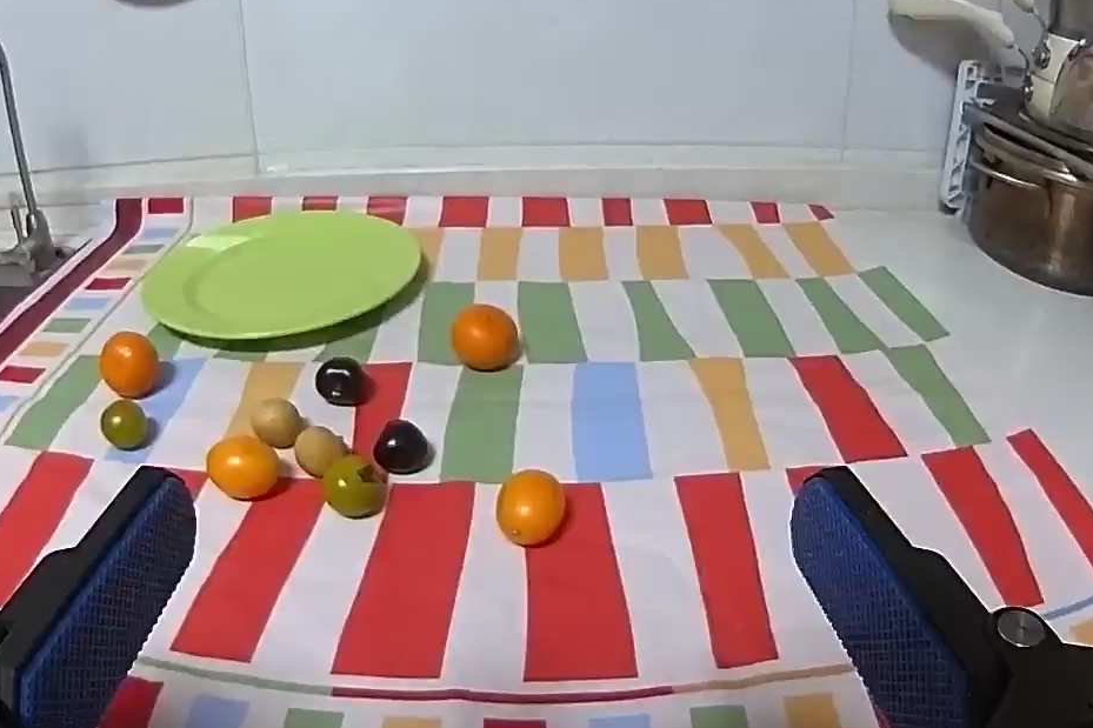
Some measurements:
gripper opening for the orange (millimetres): 32
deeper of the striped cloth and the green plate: green plate
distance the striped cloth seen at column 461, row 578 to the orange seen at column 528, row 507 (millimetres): 43
